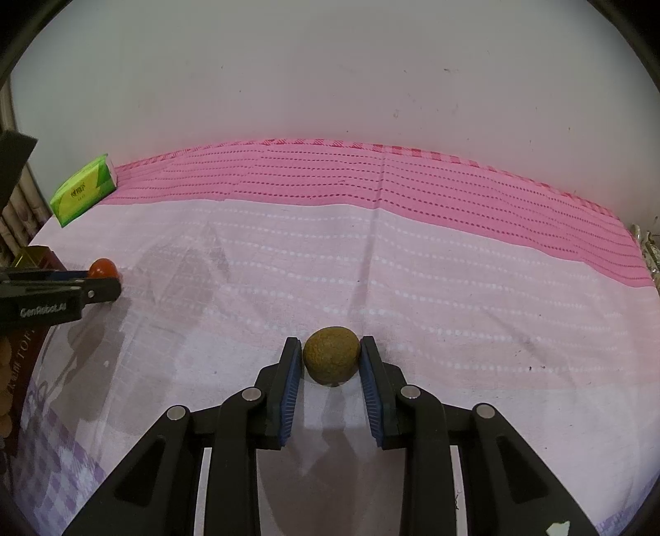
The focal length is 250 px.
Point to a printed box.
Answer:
(17, 371)

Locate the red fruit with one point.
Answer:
(103, 268)

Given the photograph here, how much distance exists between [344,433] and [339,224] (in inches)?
5.61

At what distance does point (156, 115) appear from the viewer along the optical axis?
293mm

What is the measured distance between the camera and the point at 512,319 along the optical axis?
5.07 inches

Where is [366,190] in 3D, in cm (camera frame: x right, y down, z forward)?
(3.5, -8.0, 21.9)

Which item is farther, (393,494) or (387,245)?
(387,245)

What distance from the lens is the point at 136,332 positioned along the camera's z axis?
0.433 feet

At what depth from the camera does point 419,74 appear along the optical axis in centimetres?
21.0

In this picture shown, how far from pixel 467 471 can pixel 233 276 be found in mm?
161

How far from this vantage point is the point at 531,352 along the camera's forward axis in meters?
0.113

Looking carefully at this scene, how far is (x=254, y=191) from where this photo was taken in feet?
0.745

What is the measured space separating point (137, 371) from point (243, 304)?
3.26 inches

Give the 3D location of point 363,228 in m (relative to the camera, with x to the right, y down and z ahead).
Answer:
(0.026, -0.038, 0.184)

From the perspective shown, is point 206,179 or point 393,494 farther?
point 206,179

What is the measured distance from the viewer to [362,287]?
15.0cm

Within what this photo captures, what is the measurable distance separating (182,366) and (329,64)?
0.334 metres

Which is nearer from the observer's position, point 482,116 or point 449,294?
point 449,294

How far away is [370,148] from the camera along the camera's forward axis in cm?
28.2
